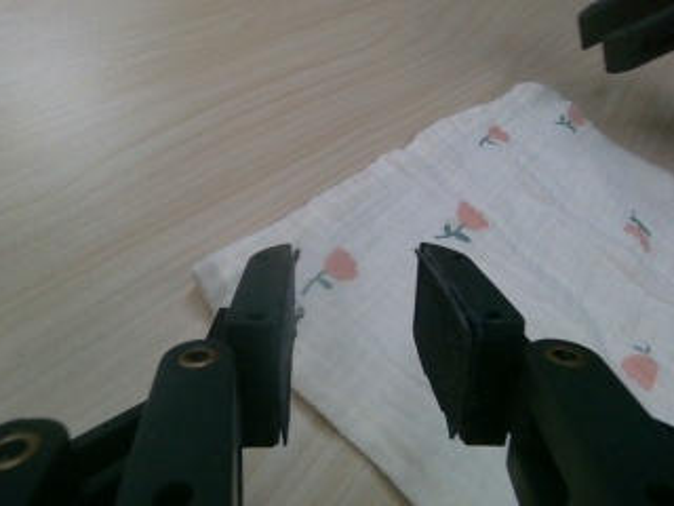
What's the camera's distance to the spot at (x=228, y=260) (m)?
0.181
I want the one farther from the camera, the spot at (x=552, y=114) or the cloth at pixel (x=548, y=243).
spot at (x=552, y=114)
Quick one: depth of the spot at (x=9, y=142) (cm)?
18.4
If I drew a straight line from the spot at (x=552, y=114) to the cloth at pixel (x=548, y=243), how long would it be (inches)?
4.8
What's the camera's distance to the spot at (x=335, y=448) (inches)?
6.0
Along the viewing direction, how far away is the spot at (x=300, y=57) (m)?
0.276
